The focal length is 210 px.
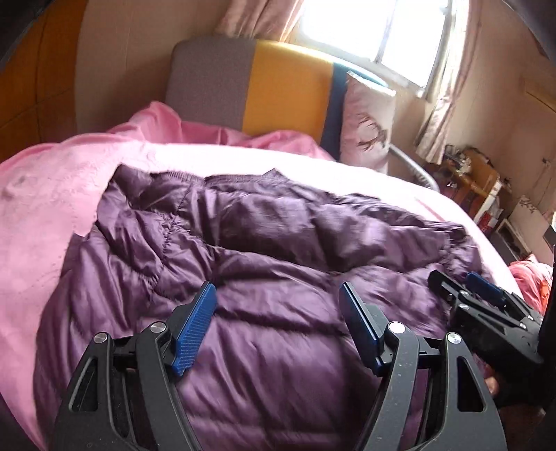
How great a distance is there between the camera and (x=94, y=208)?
202 millimetres

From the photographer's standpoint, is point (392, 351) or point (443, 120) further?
point (443, 120)

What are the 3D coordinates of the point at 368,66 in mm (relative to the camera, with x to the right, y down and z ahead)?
(620, -1145, 1030)

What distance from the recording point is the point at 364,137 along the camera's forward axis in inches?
36.01

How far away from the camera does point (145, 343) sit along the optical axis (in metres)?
0.064

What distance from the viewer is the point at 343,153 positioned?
3.239 feet

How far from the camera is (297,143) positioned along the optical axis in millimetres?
875

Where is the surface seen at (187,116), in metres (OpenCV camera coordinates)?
(-0.392, -0.515, 0.776)

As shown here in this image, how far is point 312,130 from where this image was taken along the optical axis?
37.95 inches

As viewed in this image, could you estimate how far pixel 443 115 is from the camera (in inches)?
42.92

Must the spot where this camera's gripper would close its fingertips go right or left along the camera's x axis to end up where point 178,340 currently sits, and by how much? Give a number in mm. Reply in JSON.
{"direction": "left", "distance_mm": 40}

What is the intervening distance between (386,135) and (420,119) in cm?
81.9

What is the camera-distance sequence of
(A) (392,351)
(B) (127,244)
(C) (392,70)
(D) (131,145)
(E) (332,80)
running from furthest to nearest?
(C) (392,70)
(E) (332,80)
(D) (131,145)
(B) (127,244)
(A) (392,351)

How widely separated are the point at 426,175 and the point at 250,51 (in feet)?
3.310

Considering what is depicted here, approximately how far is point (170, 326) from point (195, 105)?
37.72 inches

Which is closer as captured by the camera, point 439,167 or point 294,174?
point 294,174

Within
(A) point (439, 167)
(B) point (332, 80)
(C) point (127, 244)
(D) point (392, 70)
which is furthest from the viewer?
(A) point (439, 167)

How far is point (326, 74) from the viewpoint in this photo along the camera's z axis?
0.820m

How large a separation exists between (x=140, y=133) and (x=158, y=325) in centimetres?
66.5

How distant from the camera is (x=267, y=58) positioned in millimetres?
725

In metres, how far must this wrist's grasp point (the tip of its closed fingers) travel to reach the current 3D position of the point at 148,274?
0.093

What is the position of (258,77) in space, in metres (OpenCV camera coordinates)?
(-0.085, -0.694, 0.767)

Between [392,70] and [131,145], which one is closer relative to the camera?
[131,145]

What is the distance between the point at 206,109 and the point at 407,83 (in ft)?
4.949

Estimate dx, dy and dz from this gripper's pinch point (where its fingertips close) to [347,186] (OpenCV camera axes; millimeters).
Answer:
(135, -125, 260)

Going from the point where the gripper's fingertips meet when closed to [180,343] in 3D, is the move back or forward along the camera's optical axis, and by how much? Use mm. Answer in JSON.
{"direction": "back", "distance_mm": 58}

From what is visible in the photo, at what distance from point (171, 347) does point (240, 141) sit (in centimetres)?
90.7
